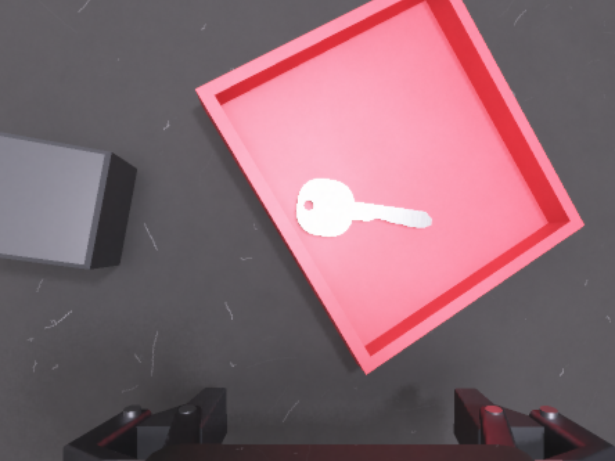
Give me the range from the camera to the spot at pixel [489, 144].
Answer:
Approximately 18.2 centimeters.
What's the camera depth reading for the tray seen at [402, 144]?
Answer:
Approximately 17.7 centimeters.
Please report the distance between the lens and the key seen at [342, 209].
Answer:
Approximately 17.1 centimeters.
